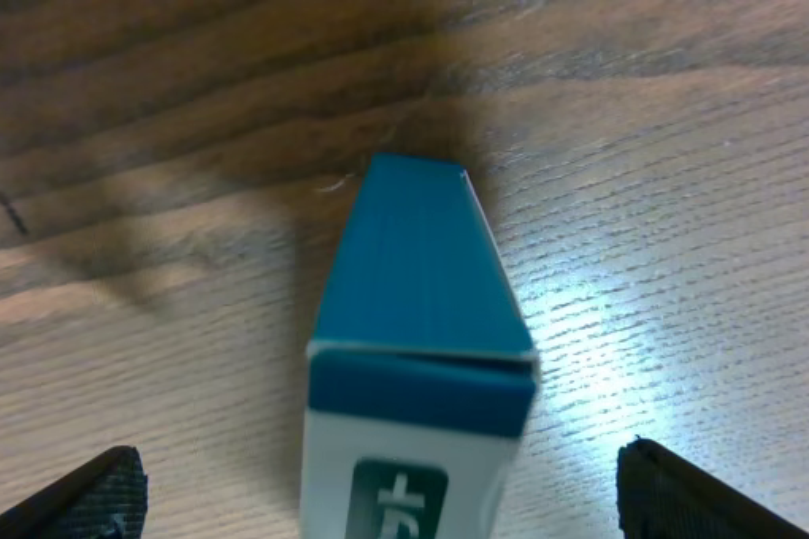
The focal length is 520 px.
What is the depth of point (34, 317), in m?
0.127
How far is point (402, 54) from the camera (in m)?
0.105
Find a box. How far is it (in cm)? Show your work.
Position in the image: (422, 359)
Edges: (309, 360), (537, 371)
Size in the image = sqrt((537 - 309)**2 + (371 - 360)**2) = 228 px
True size ~ 2.0 cm
Depth = focal length * true size / size in the image = 520 * 2.0 / 228 = 4.6 cm
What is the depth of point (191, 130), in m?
0.109
